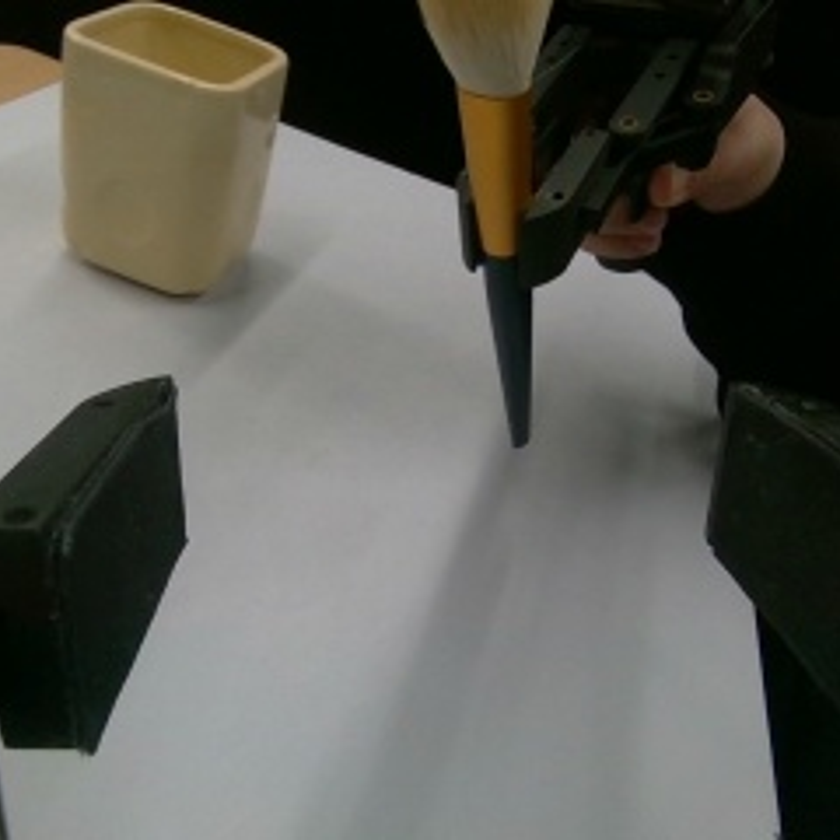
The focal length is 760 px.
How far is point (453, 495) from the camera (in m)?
0.334
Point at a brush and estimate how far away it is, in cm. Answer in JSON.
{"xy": [498, 194], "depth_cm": 17.4}
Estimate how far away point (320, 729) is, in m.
0.243
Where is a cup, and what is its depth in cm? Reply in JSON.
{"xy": [169, 141], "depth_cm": 32.8}
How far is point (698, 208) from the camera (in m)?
0.300
